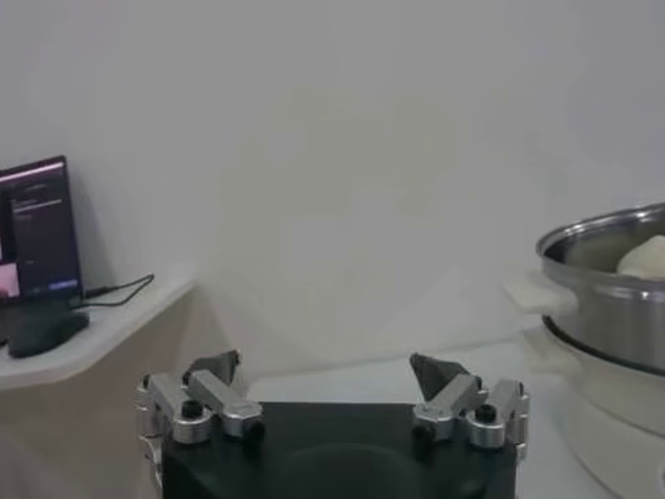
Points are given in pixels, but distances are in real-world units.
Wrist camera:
* **the spot at (597, 284) distance from the spot at (499, 294):** 37.5cm.
* **sensor-to-spot at (405, 144) distance:** 70.3cm.
* **deeper object, the spot at (597, 284) vs the spot at (346, 220):** The spot at (346, 220).
* **true distance the spot at (304, 27) to the spot at (62, 80):** 42.3cm.
* **the spot at (346, 220) / the spot at (405, 144) distance:** 15.1cm.
* **estimated depth of the spot at (62, 80):** 73.3cm.
* **range to the spot at (499, 294):** 73.4cm.
* **distance camera to the spot at (526, 76):** 66.9cm.
